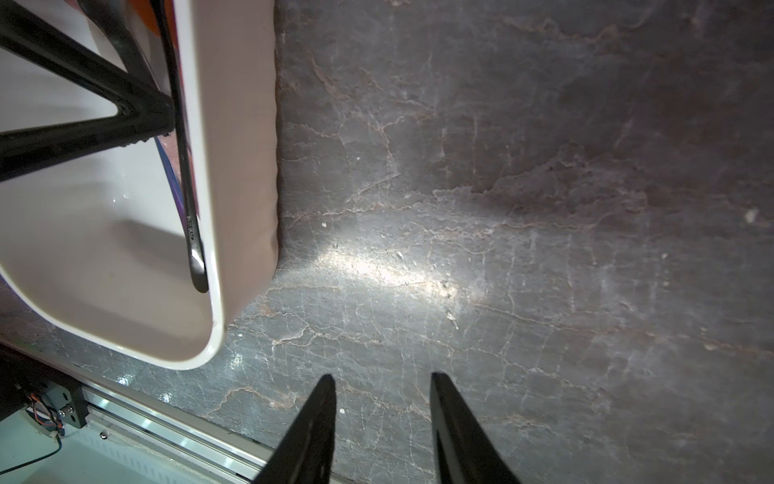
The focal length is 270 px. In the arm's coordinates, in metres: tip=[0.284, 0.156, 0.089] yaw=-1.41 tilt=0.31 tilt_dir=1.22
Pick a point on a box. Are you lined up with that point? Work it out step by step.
Box: at (234, 167)
Spot straight below the gripper: (419, 284)
Offset right in the picture ≈ -0.077 m
Offset up in the picture ≈ 0.067 m
Picture right, in the arm's axes = (cos(yaw), sin(yaw)) = (cos(-1.41), sin(-1.41)) = (0.160, -0.987)
Picture up, in the arm's axes = (-sin(yaw), cos(yaw)) = (0.987, 0.160)
Move = offset right · picture right + offset up · picture up = -0.077 · (0.160, -0.987) + 0.067 · (0.987, 0.160) = (0.054, 0.087) m
Goal = tip + move = (0.284, 0.156) + (0.054, 0.087) = (0.338, 0.243) m
Length of the move = √(0.054² + 0.087²) = 0.102 m
Lined up (within 0.02 m)? 0.102 ≥ 0.02, so no
